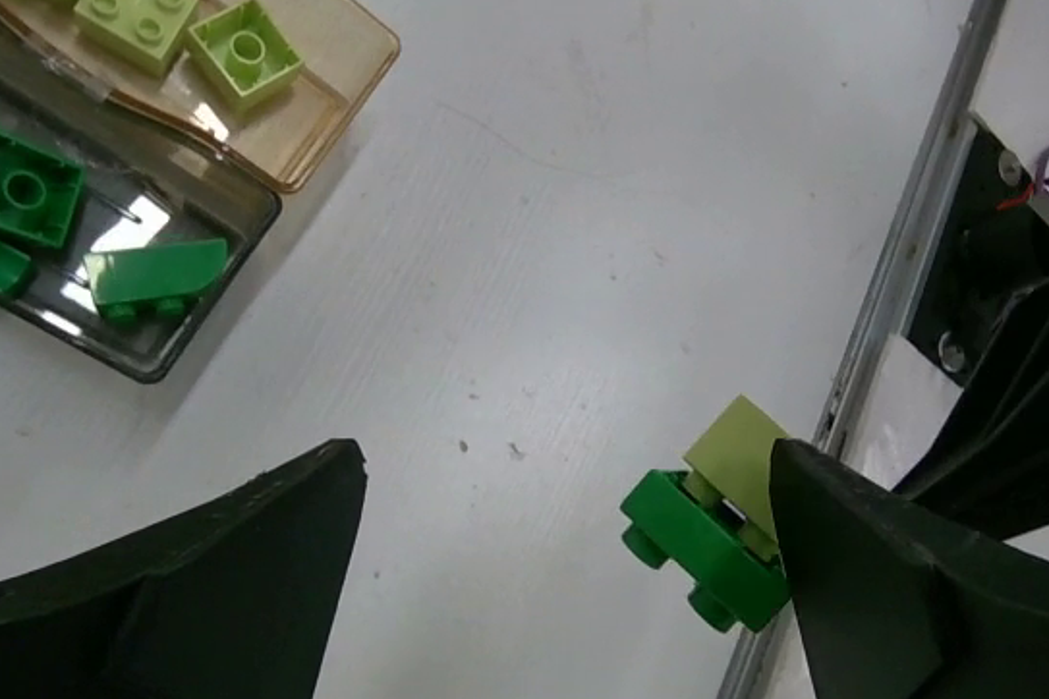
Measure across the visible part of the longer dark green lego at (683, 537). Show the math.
Real span ≈ 3.2 cm
Endpoints: (634, 490), (769, 620)
Span in pixels = √((769 - 634)² + (620 - 490)²) = 187 px
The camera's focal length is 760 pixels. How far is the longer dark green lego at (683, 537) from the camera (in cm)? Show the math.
Distance from the camera = focal length × real span / span in pixels = 760 × 3.2 / 187 = 13.0 cm
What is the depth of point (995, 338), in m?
0.181
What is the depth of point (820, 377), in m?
0.490
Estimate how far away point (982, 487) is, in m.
0.152
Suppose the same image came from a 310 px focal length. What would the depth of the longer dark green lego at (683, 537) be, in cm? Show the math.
Distance from the camera = focal length × real span / span in pixels = 310 × 3.2 / 187 = 5.3 cm
